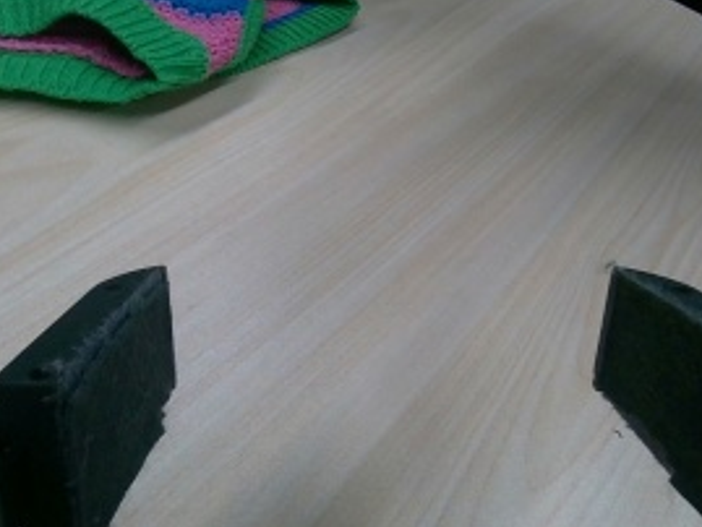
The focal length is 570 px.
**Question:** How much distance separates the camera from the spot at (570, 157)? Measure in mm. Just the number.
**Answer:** 255

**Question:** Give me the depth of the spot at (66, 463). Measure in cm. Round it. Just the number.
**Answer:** 6

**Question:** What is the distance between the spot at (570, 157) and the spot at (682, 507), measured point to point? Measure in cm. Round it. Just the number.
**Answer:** 15

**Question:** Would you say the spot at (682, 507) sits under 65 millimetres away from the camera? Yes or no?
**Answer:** no

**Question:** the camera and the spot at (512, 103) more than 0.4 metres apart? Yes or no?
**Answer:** no

